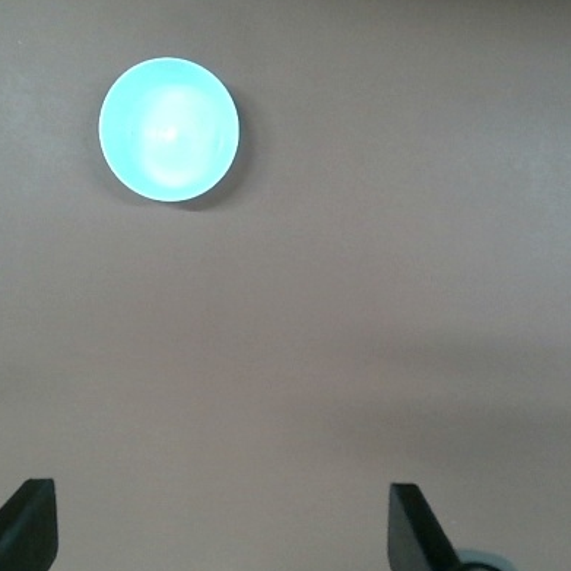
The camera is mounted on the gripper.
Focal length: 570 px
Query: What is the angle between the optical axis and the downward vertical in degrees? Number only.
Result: 8
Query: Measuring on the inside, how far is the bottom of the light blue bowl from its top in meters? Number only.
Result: 0.03
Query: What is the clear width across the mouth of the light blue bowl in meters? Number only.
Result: 0.11
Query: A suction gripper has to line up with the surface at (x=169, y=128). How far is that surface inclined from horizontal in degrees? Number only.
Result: 4
